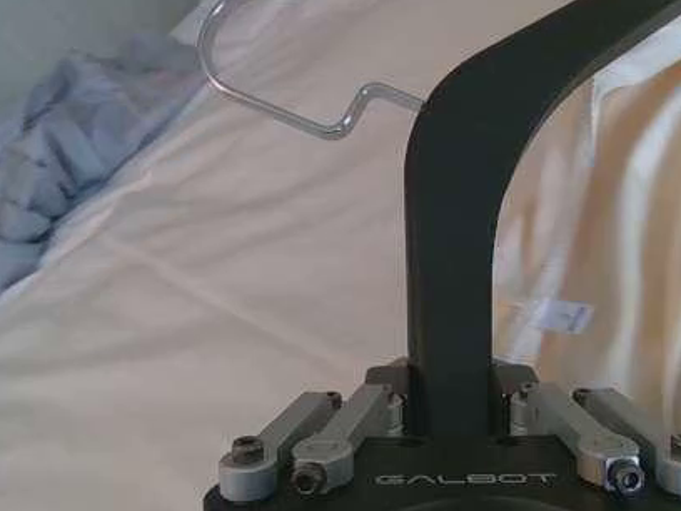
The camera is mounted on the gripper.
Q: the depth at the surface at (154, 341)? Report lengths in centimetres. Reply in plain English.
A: The depth of the surface at (154, 341) is 43.6 centimetres.
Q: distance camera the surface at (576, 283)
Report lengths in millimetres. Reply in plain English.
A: The surface at (576, 283) sits 244 millimetres from the camera.
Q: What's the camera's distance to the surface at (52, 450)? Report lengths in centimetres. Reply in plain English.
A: Measured from the camera, the surface at (52, 450) is 42.0 centimetres away.
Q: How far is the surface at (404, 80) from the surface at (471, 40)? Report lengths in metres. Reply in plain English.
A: The distance separating the surface at (404, 80) and the surface at (471, 40) is roughly 0.057 metres.
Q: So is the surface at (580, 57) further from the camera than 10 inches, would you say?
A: no
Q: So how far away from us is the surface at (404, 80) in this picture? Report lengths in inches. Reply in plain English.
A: In this image, the depth of the surface at (404, 80) is roughly 19.3 inches.
